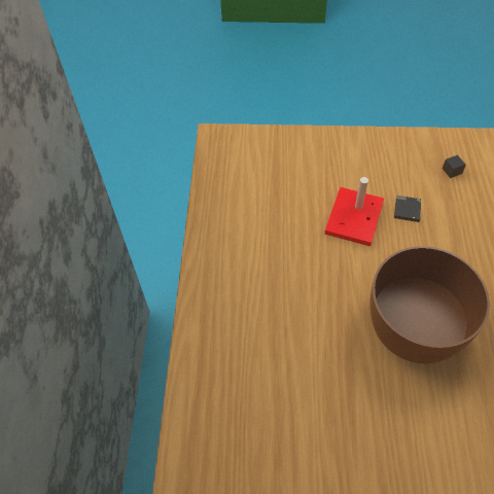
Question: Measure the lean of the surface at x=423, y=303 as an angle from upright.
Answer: 90°

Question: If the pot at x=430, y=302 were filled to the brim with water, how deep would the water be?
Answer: 7.0 cm

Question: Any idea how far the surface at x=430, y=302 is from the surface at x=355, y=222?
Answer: 18.0 cm

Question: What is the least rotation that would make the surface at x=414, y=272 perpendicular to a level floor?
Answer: 12°

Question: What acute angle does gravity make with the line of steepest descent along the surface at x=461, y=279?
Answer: 6°

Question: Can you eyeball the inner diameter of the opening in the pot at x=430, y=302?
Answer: 15.5 cm

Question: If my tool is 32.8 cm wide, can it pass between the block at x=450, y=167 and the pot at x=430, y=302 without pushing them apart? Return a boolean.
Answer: false

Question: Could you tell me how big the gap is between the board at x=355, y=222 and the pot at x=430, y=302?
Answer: 7.1 cm

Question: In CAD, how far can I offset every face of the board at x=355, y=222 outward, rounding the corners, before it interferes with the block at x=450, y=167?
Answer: 13.6 cm

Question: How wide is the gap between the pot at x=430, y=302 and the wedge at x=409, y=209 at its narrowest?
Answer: 11.0 cm

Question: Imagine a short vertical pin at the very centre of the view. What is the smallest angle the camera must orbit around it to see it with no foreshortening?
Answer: 55°

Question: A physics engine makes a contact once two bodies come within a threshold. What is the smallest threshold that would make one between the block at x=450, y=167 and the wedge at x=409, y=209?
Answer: 7.5 cm

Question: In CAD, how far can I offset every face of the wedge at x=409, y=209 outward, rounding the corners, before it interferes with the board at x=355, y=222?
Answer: 2.1 cm

